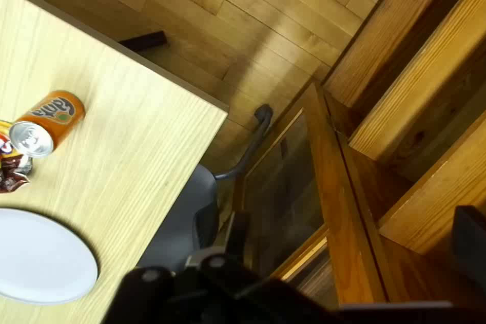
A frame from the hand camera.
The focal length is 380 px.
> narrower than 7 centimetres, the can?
yes
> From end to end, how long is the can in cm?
11.2 centimetres
